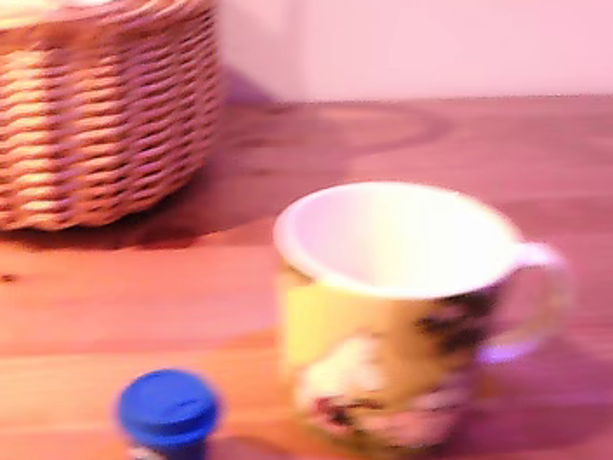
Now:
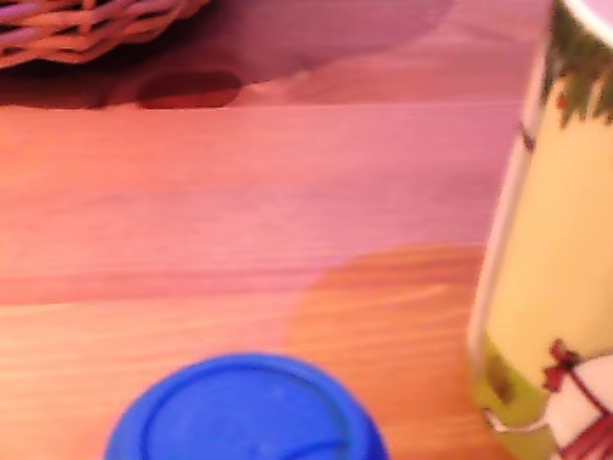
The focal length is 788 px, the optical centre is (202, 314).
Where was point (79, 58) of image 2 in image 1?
[103, 222]
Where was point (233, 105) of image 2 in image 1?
[191, 246]
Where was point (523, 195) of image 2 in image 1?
[283, 300]
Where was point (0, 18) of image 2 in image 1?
[58, 205]
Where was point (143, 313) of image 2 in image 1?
[128, 359]
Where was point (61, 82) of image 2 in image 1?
[93, 234]
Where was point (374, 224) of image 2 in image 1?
[258, 316]
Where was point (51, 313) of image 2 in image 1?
[81, 359]
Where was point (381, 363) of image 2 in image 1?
[244, 383]
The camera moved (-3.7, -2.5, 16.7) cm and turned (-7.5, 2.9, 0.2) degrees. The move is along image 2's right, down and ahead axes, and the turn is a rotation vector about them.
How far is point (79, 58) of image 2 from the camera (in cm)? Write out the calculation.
Same point in image 1: (103, 222)
Lens distortion: small
Corrected for the turn = (103, 222) rotated by (7.5, -2.9, -0.2) degrees = (59, 114)
Parallax in y = 114 - 58 = 56 px
Pixels from centre = 114 - 314 = -200 px
Depth = (focal length × move down - pixels from centre × move ahead) / parallax = (788 × (-2.5) - (-200) × 16.7) / 56 = (-1970 - (-3340)) / 56 = 1370 / 56 = 24.5 cm
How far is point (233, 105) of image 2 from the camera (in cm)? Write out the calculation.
Same point in image 1: (191, 246)
Lens distortion: small
Corrected for the turn = (191, 246) rotated by (7.5, -2.9, -0.2) degrees = (150, 140)
Parallax in x = 150 - 233 = -83 px
Pixels from centre = 150 - 202 = -52 px
Depth = (focal length × move right - pixels from centre × move ahead) / parallax = (788 × (-3.7) - (-52) × 16.7) / (-83) = (-2915.6 - (-868.4)) / (-83) = -2047.2 / (-83) = 24.7 cm
